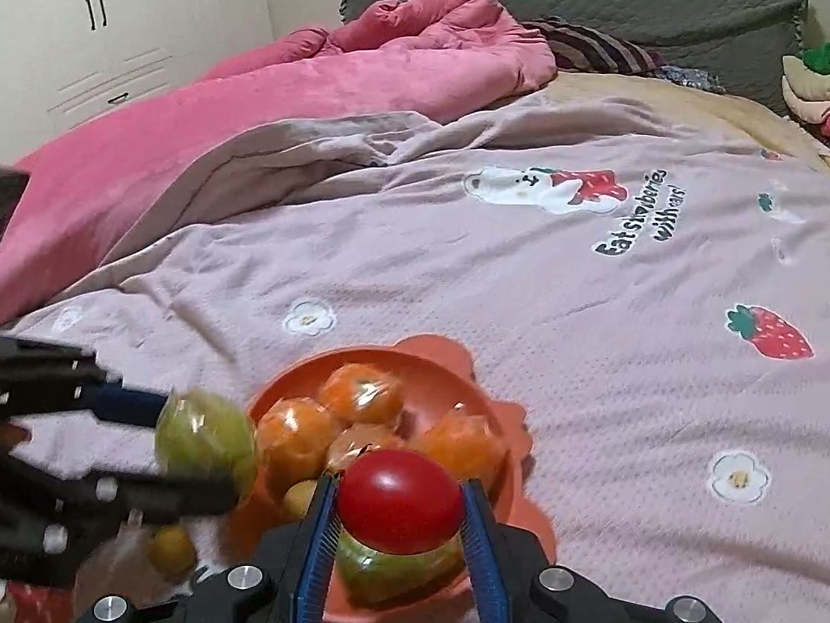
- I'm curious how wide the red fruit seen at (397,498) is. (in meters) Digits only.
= 0.032
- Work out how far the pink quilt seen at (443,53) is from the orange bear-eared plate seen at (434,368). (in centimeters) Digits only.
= 69.3
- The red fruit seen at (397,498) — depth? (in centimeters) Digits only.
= 10.7
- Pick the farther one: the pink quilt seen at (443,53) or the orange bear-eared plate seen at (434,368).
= pink quilt
